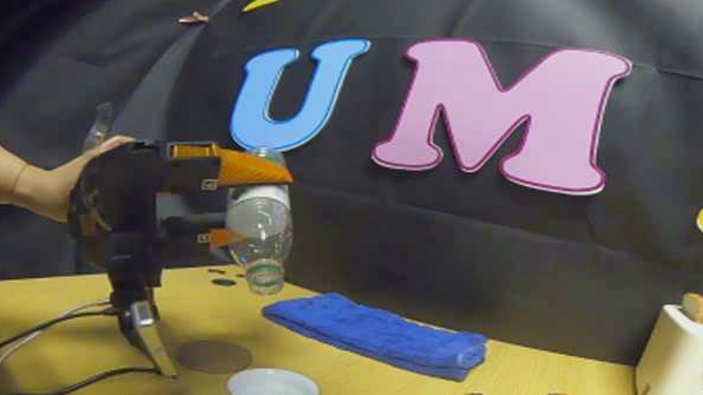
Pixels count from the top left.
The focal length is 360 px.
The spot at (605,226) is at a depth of 41 cm.
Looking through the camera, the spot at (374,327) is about 51 cm away.
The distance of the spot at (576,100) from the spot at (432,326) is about 48 cm.
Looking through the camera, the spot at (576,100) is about 44 cm away.
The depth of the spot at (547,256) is 45 cm.
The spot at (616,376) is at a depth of 34 cm.
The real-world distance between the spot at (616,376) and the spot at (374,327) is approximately 38 cm.
